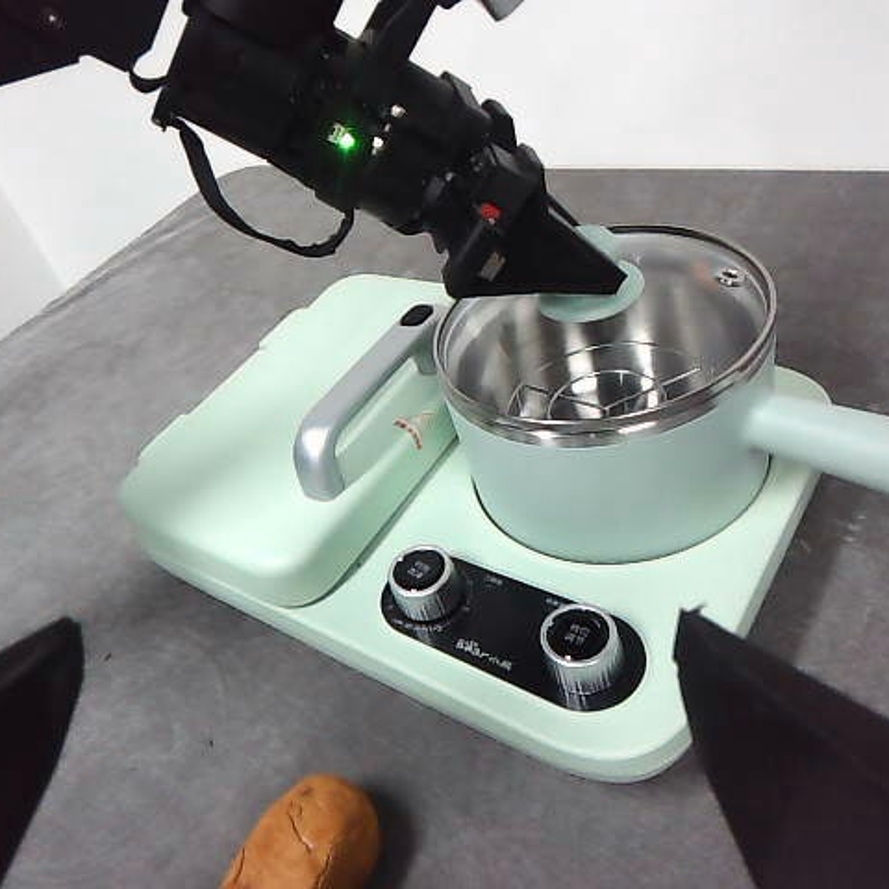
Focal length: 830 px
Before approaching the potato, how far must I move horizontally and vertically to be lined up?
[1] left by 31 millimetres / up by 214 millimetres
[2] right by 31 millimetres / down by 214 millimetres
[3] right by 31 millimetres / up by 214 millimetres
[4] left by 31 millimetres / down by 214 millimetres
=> [4]
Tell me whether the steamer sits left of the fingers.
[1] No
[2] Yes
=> [1]
